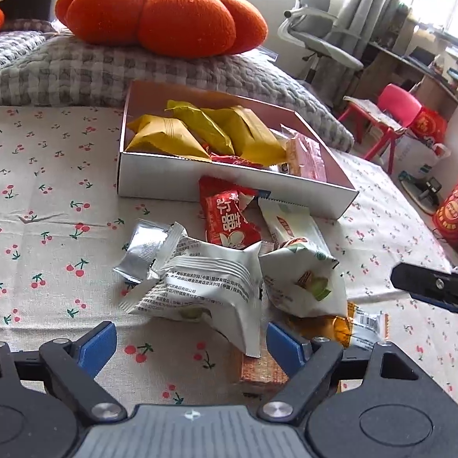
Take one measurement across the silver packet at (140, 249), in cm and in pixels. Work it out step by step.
Physical span: about 2.1 cm
Edges: (128, 243), (154, 256)
Span in pixels = sqrt((154 - 128)^2 + (256 - 243)^2) = 29 px
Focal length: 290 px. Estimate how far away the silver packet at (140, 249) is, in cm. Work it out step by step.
Depth = focal length * physical span / span in pixels = 290 * 2.1 / 29 = 21.0 cm
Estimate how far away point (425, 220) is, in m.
1.17
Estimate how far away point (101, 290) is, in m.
0.19
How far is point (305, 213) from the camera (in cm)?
27.9
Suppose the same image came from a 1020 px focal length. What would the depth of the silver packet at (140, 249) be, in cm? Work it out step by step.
Depth = focal length * physical span / span in pixels = 1020 * 2.1 / 29 = 73.9 cm
